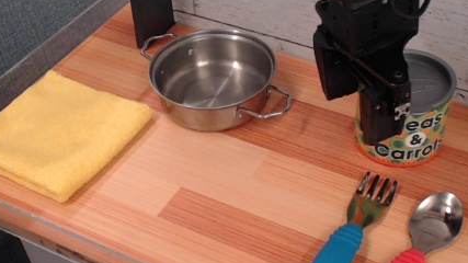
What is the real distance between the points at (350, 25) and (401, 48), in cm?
3.6
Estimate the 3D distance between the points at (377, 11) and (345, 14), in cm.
1.9
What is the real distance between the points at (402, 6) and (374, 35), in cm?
2.4
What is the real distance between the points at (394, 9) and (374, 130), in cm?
7.6
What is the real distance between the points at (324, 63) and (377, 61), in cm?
6.3
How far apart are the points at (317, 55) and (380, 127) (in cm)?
6.9
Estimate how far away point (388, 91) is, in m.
0.40
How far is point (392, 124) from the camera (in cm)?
43.4
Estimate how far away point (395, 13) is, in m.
0.40
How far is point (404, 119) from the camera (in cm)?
42.5
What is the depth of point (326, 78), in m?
0.46
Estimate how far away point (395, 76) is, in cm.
38.6
